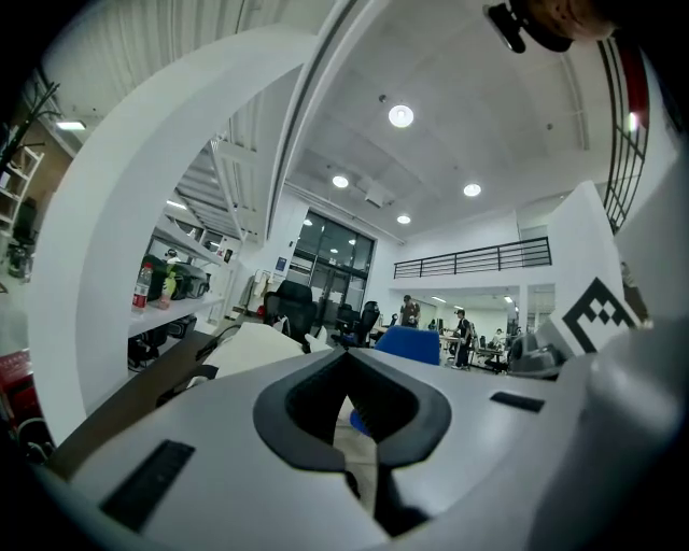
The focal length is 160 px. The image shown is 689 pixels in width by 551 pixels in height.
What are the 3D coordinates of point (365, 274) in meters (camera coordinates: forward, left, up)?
(7.121, -0.950, -0.179)

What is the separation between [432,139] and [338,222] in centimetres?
449.8

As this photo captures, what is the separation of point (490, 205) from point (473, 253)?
2126mm

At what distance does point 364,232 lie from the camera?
7.046 m

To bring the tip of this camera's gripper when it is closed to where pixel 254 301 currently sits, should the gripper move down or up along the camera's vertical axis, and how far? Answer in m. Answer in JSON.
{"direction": "down", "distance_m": 0.958}

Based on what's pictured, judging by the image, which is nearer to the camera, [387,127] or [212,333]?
[212,333]

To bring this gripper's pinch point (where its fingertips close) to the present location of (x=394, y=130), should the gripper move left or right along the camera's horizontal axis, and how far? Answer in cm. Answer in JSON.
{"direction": "right", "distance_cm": 142.4}

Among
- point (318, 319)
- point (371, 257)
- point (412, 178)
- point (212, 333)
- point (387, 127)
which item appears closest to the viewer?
point (212, 333)

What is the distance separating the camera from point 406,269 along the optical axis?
272.74 inches

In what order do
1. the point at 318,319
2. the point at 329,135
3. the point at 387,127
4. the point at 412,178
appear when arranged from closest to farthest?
the point at 387,127
the point at 329,135
the point at 412,178
the point at 318,319

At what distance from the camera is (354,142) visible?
14.199ft

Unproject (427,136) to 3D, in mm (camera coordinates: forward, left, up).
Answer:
(3468, -2345, 3775)

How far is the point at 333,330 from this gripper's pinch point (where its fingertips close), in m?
5.918

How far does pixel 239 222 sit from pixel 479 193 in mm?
7837

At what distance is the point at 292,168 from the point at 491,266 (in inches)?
287.31

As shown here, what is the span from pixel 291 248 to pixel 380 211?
4.186m

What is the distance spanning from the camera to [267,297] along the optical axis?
134.9 cm

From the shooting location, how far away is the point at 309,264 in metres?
6.137

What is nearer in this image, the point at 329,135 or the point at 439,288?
the point at 329,135

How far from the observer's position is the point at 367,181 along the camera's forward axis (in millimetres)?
5506

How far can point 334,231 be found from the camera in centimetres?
676.5

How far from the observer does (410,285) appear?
6410 mm

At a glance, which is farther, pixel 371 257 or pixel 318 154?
pixel 371 257

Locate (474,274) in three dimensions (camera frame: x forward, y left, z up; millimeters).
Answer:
(4375, -4145, -130)

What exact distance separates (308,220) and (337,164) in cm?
240.5

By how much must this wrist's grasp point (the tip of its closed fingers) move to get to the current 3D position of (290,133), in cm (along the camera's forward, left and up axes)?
(133.3, 60.5, 157.9)

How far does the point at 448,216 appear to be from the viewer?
5.944 metres
